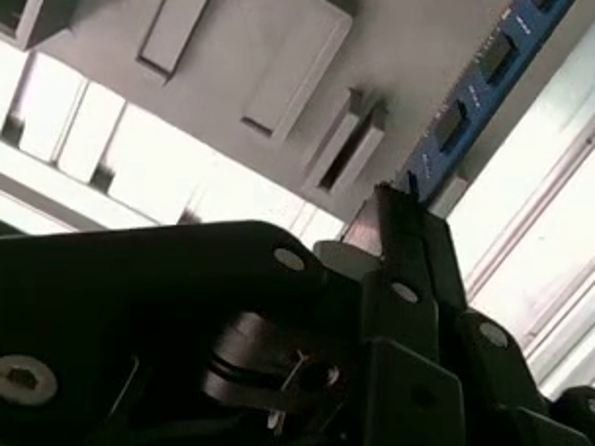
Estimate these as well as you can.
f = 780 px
Q: Does the spot at pixel (251, 290) fall at a range of less than 50 millimeters from the camera? (Y/N)
A: N.
Q: From where this photo was taken, how far away is the spot at pixel (543, 296)? In millimeters, please. Roughly is fine.
A: 329
Q: For the spot at pixel (24, 390) and the spot at pixel (404, 24), which is farther from the camera?
A: spot at pixel (404, 24)
Q: From the spot at pixel (24, 390), how far is the spot at pixel (404, 24)? In millimeters, please. Roughly is fine.
A: 234
Q: Checking: how far is the spot at pixel (102, 178) from my camera right now? In millimeters, please. Roughly is fine.
A: 333
